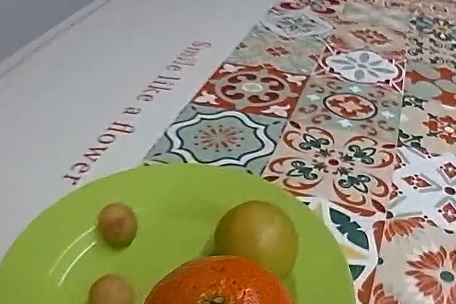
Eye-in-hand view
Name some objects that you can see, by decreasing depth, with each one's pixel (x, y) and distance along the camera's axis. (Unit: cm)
yellow-green round fruit: [116, 224], 28.9 cm
yellow-green round fruit: [261, 232], 24.9 cm

